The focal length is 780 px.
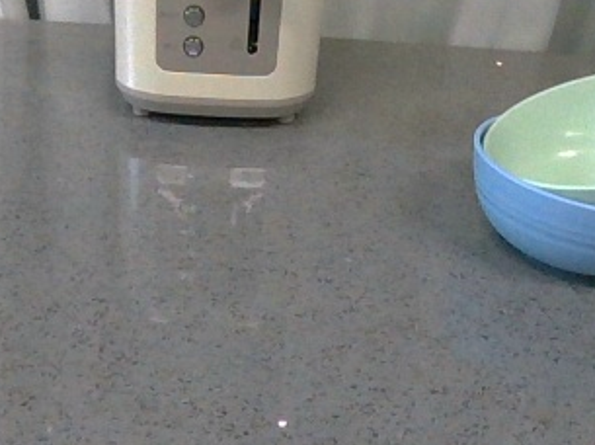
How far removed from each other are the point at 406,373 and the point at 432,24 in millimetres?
538

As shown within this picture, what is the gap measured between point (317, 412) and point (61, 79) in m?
0.441

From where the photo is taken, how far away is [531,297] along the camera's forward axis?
417 mm

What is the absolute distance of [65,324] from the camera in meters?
0.354

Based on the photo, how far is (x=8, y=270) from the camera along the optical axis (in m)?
0.390

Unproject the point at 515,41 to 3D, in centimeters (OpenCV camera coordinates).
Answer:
(21.5, -17.8, 81.6)

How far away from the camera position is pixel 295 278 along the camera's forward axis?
1.346 ft

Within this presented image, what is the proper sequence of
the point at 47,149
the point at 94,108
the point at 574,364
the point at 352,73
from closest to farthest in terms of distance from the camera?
the point at 574,364
the point at 47,149
the point at 94,108
the point at 352,73

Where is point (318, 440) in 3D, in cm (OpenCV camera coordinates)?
(0.8, 8.6, 30.5)

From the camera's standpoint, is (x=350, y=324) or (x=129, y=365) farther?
(x=350, y=324)

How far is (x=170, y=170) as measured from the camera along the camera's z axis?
513 millimetres

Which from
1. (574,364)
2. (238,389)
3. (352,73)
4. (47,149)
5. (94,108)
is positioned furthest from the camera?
(352,73)

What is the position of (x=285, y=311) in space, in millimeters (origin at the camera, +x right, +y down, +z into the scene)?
(-6, 44, 383)

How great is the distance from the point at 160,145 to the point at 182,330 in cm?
21.9

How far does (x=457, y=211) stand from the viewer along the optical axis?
0.495 metres

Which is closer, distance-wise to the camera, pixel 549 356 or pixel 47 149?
pixel 549 356

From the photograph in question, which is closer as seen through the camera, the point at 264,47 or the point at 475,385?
the point at 475,385

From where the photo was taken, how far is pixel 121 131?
0.562 meters

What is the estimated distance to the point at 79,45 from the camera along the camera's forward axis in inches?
28.92

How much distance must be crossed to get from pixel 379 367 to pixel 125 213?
0.187 m

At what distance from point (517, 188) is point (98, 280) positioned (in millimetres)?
217

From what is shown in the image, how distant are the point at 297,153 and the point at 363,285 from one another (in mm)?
169

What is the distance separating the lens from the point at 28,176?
1.603ft
